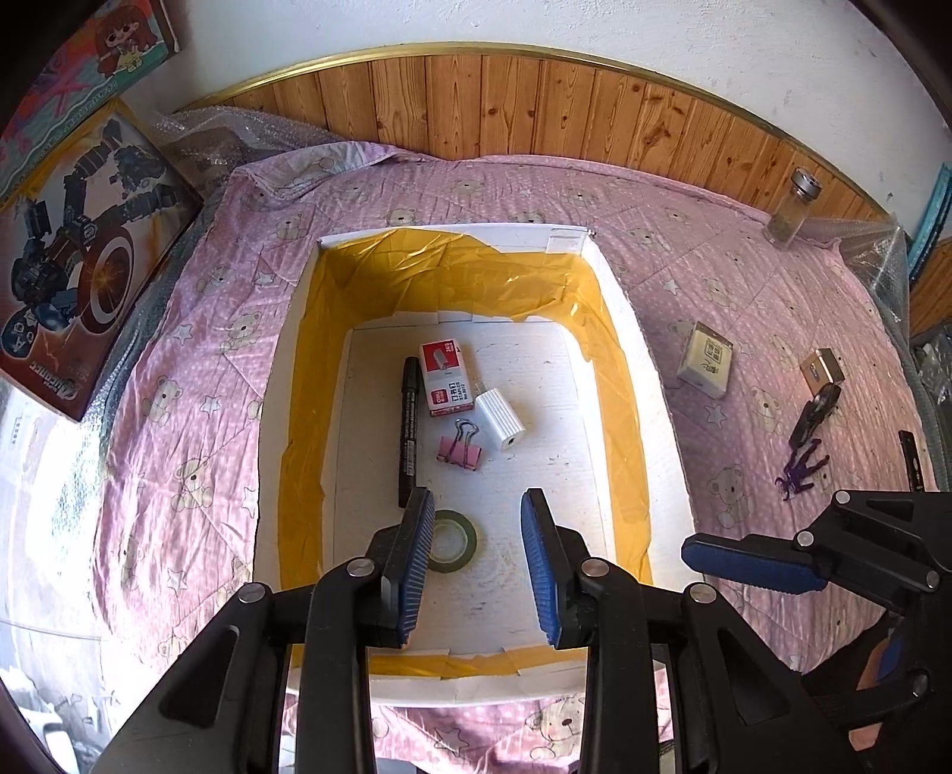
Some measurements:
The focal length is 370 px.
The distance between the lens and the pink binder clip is 291 mm.
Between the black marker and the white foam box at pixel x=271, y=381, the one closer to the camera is the white foam box.
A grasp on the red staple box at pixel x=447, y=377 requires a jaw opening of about 38 mm.
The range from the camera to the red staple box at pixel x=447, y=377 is 317 mm.
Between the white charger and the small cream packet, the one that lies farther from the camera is the small cream packet.
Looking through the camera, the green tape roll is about 266 mm away.
